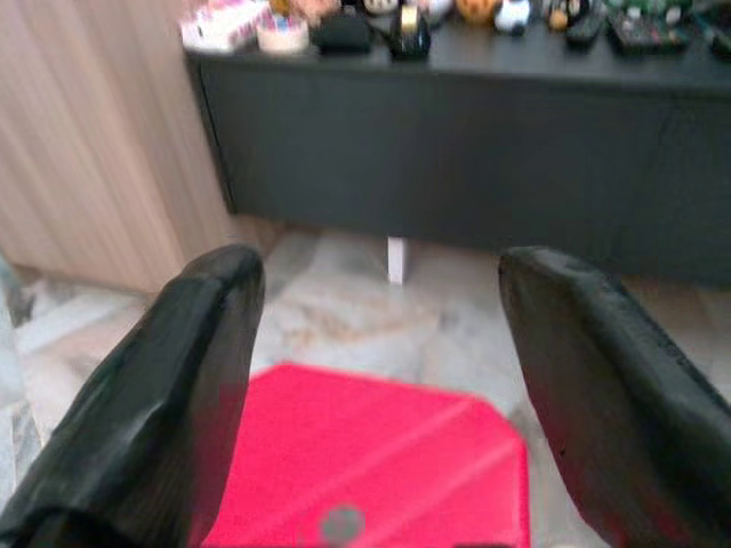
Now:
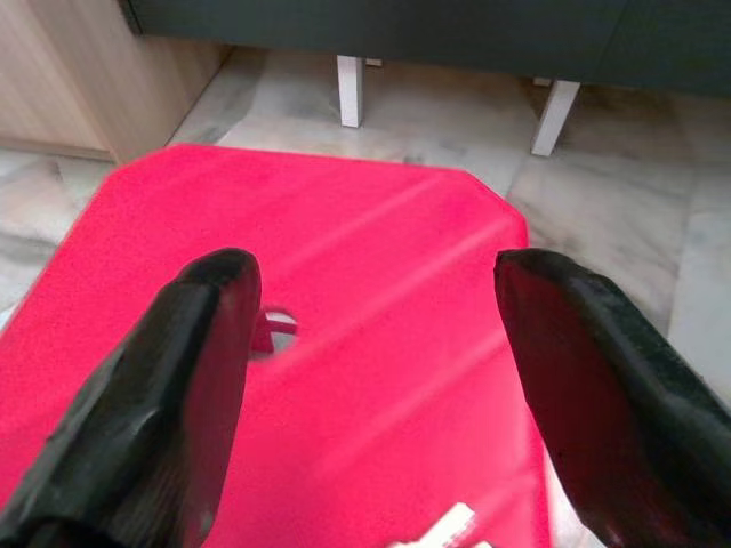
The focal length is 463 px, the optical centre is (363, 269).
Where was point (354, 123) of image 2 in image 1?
[399, 281]
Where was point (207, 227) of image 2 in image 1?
[321, 433]
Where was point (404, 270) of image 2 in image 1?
[456, 477]
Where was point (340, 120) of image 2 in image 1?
[388, 277]
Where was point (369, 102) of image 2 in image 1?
[414, 260]
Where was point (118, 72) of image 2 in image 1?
[214, 242]
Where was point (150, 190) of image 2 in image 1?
[280, 399]
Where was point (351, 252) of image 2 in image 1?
[419, 461]
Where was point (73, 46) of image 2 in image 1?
[187, 228]
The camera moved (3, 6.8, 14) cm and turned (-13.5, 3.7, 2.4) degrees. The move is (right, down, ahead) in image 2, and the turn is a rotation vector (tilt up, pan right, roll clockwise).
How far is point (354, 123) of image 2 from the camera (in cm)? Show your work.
In image 1: (399, 281)
Lens distortion: small
Without the rotation = (399, 281) rotated by (13.5, -3.7, -2.4) degrees = (368, 170)
Shift in y = 170 − 123 = 47 px
Pixels from centre = 170 − 269 = -99 px
Depth = (focal length × move down − pixels from centre × move ahead) ÷ shift = (463 × 6.8 − (-99) × 14) ÷ 47 = (3148.4 − (-1386)) ÷ 47 = 4534.4 ÷ 47 = 96.5 cm
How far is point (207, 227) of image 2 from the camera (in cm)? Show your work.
In image 1: (321, 433)
Lens distortion: small
Without the rotation = (321, 433) rotated by (13.5, -3.7, -2.4) degrees = (298, 321)
Shift in y = 321 − 227 = 94 px
Pixels from centre = 321 − 269 = 52 px
Depth = (focal length × move down − pixels from centre × move ahead) ÷ shift = (463 × 6.8 − 52 × 14) ÷ 94 = (3148.4 − 728) ÷ 94 = 2420.4 ÷ 94 = 25.7 cm
